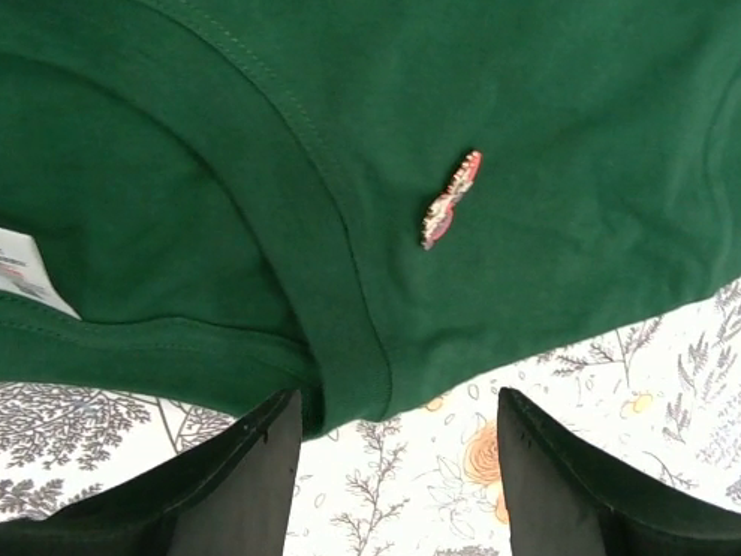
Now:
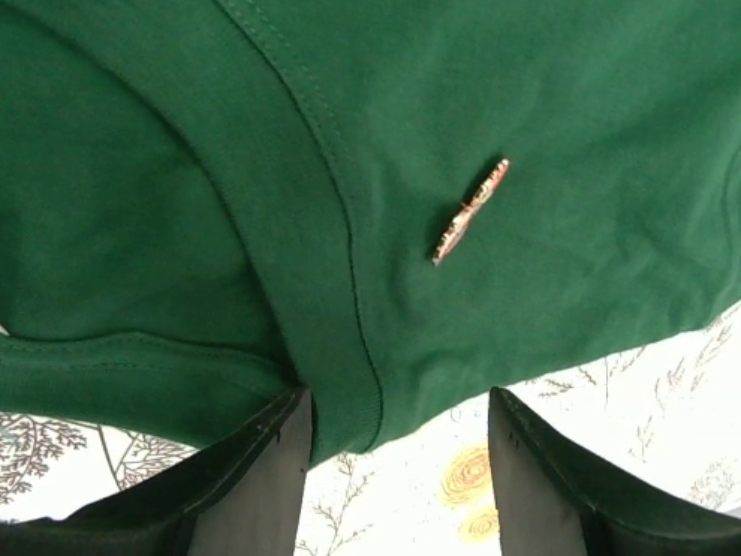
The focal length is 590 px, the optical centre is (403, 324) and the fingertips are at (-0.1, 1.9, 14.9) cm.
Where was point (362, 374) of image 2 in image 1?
[370, 349]
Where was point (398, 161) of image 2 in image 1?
[376, 159]
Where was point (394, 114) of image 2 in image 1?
[366, 121]
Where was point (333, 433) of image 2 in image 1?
[345, 401]
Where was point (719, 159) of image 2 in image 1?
[687, 134]
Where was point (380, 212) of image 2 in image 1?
[369, 205]
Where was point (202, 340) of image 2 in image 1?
[233, 324]
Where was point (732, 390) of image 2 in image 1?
out of view
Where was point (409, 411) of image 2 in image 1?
[419, 383]
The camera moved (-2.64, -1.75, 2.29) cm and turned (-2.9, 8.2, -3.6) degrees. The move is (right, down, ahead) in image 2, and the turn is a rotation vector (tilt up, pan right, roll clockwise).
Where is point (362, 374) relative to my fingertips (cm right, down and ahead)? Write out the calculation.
Match in image 1: (370, 349)
Lens distortion: small
Without the rotation = (370, 349) rotated by (2.9, -8.2, 3.6) degrees = (284, 314)
Disparity in x = 284 - 362 = -78 px
Pixels from centre = 284 - 403 = -119 px
Depth = (focal length · move right - pixels from centre · move ahead) / disparity = (590 · (-2.64) - (-119) · 2.29) / (-78) = (-1557.6 - (-272.51)) / (-78) = -1285.09 / (-78) = 16.5 cm
Right of the camera = (x - centre x) · depth / focal length = (362 - 403) · 16.5 / 590 = -1.1 cm
Down from the camera = (y - centre y) · depth / focal length = (374 - 324) · 16.5 / 590 = 1.4 cm
Offset = (right, down, depth) - fingertips = (-1.1, 1.4, 16.5) - (-0.1, 1.9, 14.9) = (-1.0, -0.5, 1.6) cm
Between the fingers? maybe
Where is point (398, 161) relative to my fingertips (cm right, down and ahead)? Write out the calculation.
Match in image 1: (376, 159)
Lens distortion: small
Without the rotation = (376, 159) rotated by (2.9, -8.2, 3.6) degrees = (301, 119)
Disparity in x = 301 - 398 = -97 px
Pixels from centre = 301 - 403 = -102 px
Depth = (focal length · move right - pixels from centre · move ahead) / disparity = (590 · (-2.64) - (-102) · 2.29) / (-97) = (-1557.6 - (-233.58)) / (-97) = -1324.02 / (-97) = 13.6 cm
Right of the camera = (x - centre x) · depth / focal length = (398 - 403) · 13.6 / 590 = -0.1 cm
Down from the camera = (y - centre y) · depth / focal length = (161 - 324) · 13.6 / 590 = -3.8 cm
Offset = (right, down, depth) - fingertips = (-0.1, -3.8, 13.6) - (-0.1, 1.9, 14.9) = (0.0, -5.7, -1.3) cm
Between the fingers? no
